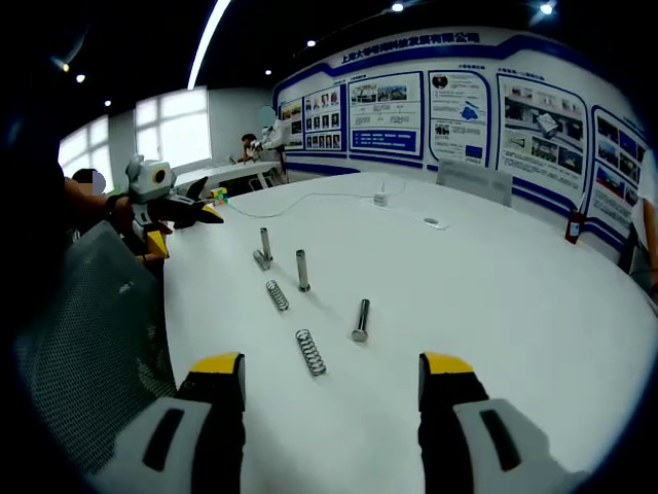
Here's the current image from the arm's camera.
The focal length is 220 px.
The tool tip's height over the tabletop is 0.072 m.
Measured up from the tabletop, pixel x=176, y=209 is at 0.112 m.
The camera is 0.188 m above the tabletop.
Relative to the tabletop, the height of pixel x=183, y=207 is 0.114 m.
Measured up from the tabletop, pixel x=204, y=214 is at 0.091 m.
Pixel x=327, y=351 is 0.000 m above the tabletop.
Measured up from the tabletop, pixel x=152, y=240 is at 0.105 m.
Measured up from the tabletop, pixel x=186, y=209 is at 0.109 m.
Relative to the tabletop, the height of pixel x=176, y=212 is 0.108 m.
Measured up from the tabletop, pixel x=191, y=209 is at 0.106 m.
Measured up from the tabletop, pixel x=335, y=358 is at 0.000 m.
